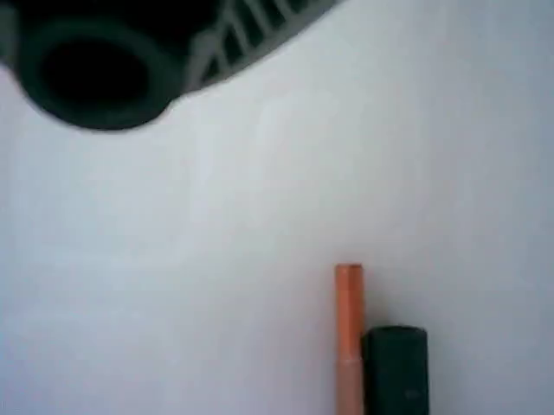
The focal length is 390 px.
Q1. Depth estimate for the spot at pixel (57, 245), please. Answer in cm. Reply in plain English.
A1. It's 27.0 centimeters away.

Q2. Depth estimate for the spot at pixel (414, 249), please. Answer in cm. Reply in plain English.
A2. It's 26.9 centimeters away.

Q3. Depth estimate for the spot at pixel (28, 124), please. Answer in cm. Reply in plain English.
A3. It's 27.5 centimeters away.

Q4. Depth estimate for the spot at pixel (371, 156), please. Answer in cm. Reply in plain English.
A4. It's 27.3 centimeters away.

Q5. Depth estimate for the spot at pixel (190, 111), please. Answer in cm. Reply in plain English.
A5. It's 27.6 centimeters away.

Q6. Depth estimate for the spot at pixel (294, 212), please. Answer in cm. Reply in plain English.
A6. It's 27.1 centimeters away.

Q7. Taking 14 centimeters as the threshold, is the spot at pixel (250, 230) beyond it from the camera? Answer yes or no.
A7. yes

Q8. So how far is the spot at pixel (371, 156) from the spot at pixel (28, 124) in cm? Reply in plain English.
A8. ~24.0 centimeters

